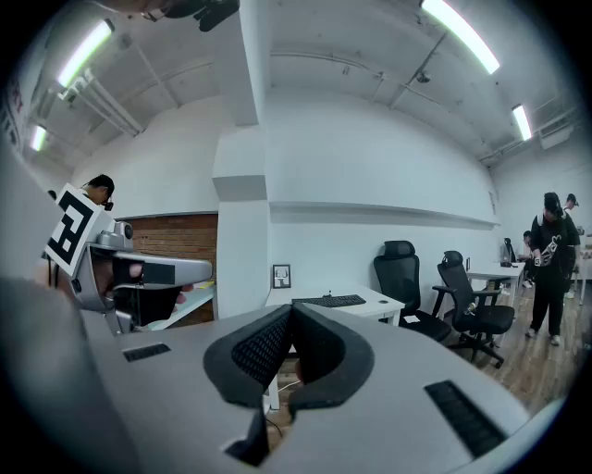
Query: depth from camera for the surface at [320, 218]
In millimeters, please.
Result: Looks like 1276 mm.
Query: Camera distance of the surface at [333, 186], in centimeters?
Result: It's about 114.8 cm away.
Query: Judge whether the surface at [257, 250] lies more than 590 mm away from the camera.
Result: yes
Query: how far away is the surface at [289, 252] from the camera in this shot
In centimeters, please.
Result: I'd estimate 122.1 cm.
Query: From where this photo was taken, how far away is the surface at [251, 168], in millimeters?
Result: About 936 mm.
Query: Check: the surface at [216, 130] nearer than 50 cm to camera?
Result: no
